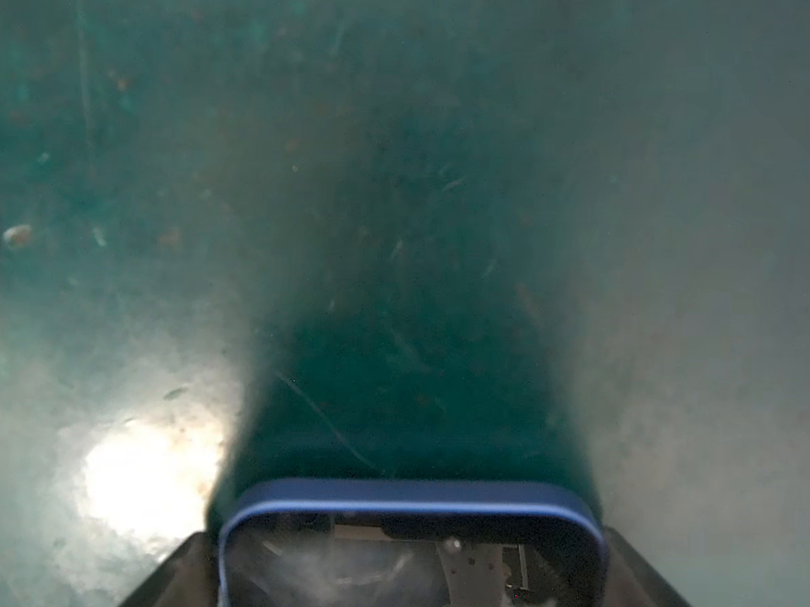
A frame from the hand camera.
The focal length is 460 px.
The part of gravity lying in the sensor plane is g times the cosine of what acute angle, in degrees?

73°.

